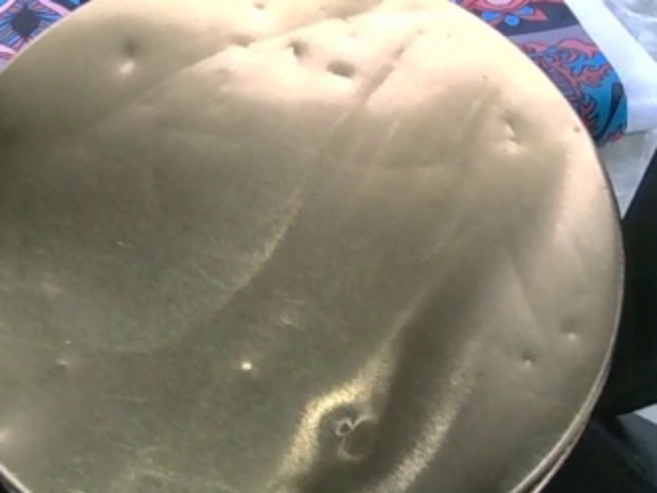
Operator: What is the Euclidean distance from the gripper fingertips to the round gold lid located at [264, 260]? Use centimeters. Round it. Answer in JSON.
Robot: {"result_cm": 7}
